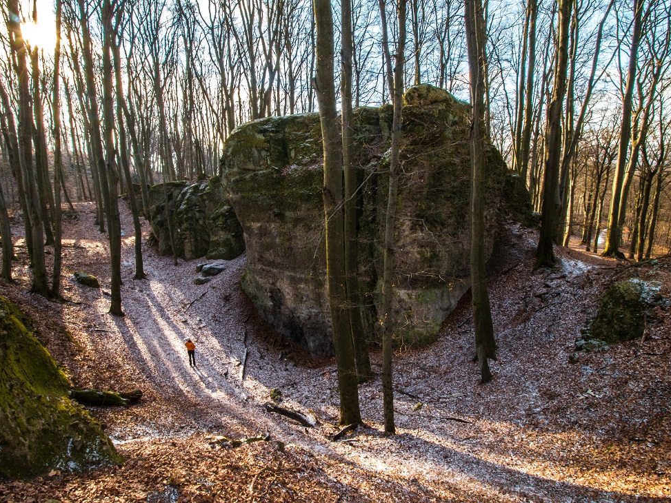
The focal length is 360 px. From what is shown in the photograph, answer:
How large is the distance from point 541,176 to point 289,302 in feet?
78.2

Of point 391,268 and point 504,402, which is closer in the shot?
point 391,268

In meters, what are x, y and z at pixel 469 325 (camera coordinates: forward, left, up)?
(12.59, -4.63, -2.57)

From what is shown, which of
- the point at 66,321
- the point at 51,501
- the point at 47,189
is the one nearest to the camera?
the point at 51,501

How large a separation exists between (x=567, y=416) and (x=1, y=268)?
1897 centimetres

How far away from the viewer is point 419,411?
915 cm

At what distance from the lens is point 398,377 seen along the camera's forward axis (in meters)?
11.4

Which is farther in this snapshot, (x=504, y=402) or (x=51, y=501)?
(x=504, y=402)

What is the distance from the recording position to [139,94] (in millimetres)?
25121

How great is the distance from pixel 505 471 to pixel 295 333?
35.0ft

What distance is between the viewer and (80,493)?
3.57 metres

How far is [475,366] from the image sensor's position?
1069 cm

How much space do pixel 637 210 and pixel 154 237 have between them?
1190 inches

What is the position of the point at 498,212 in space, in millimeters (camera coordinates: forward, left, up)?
(14985, -6650, 1604)

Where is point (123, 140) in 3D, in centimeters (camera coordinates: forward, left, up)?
(1745, 1063, 558)

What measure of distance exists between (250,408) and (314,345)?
5607mm

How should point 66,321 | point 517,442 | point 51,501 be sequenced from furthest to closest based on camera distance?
point 66,321
point 517,442
point 51,501

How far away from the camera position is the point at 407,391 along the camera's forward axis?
1046 centimetres

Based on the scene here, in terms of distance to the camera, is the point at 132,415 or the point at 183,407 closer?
the point at 132,415

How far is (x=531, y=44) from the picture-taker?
15.2 meters

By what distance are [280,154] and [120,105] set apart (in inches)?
361

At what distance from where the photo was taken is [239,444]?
576cm

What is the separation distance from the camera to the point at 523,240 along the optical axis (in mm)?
14590
